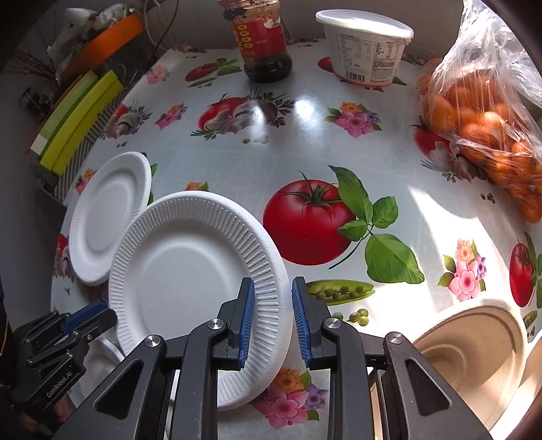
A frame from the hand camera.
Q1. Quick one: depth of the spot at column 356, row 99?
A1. I'd say 18.5 cm.

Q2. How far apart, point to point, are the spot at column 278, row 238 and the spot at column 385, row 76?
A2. roughly 23.4 cm

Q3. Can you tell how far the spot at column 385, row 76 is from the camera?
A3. It's 17.1 cm away.

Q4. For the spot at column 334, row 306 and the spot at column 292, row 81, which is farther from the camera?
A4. The spot at column 292, row 81 is the farther one.

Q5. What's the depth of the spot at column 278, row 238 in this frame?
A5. Estimated at 15.2 cm.

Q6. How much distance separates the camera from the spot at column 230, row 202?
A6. Around 14.4 cm.

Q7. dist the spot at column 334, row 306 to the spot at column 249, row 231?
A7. They're about 7.5 cm apart.

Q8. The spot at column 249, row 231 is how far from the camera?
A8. Looks like 13.4 cm.

